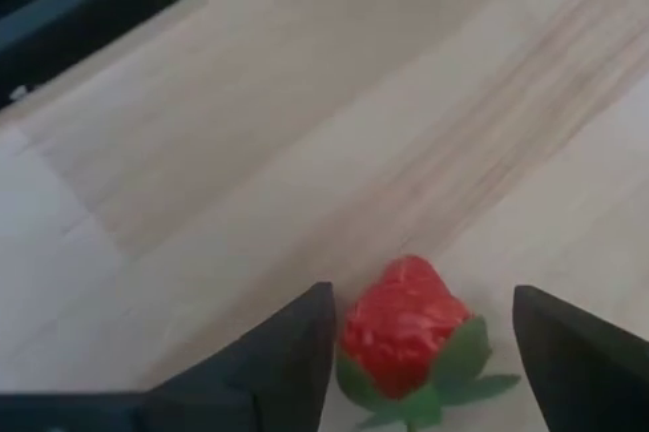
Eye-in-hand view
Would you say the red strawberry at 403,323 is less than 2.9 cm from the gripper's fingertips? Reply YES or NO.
YES
